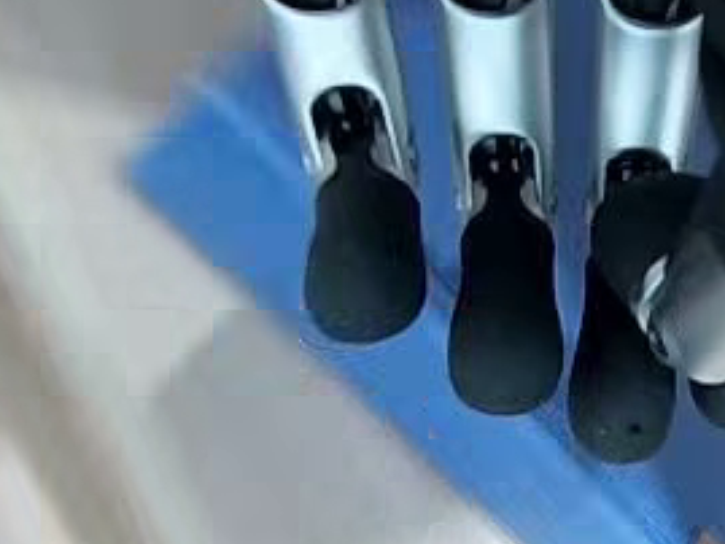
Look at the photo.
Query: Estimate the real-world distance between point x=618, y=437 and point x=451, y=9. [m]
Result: Approx. 0.064 metres.
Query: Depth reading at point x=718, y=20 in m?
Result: Approx. 0.064 metres.
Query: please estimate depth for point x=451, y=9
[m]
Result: Approx. 0.119 metres.
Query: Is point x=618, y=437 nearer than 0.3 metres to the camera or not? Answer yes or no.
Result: Yes.
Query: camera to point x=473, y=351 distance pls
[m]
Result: Approx. 0.119 metres.
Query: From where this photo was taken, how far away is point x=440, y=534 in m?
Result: Approx. 0.202 metres.
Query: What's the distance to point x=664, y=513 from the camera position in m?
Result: Approx. 0.170 metres.
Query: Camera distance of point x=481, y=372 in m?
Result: Approx. 0.119 metres.
